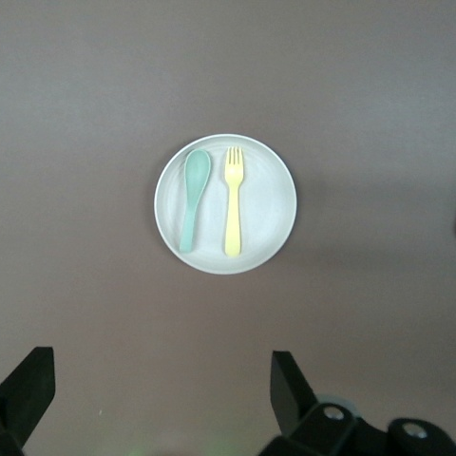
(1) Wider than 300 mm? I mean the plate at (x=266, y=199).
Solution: no
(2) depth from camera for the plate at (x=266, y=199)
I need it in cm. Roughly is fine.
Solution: 53 cm
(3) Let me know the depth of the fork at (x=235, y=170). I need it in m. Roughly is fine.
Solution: 0.52 m
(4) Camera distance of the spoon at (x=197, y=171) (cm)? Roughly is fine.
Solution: 52 cm
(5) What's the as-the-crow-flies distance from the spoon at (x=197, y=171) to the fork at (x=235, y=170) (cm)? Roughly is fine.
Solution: 5 cm
